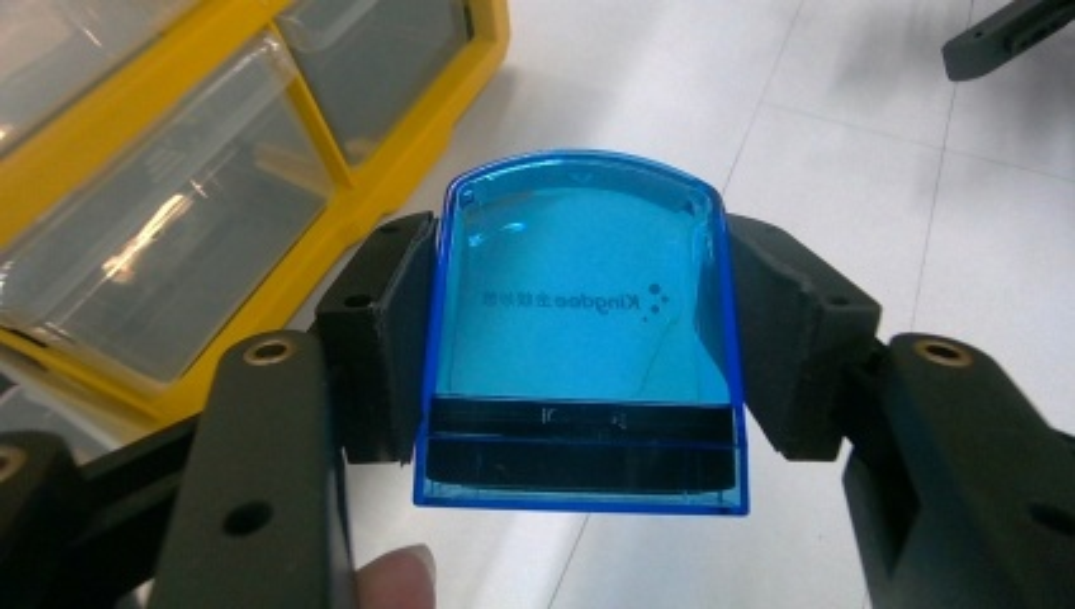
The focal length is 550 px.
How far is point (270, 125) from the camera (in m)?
0.203
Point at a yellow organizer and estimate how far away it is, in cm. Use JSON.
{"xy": [204, 171], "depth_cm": 18.6}
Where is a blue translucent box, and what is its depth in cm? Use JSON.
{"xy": [584, 404], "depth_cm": 9.0}
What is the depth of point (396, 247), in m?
0.094
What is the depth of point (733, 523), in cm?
19.3
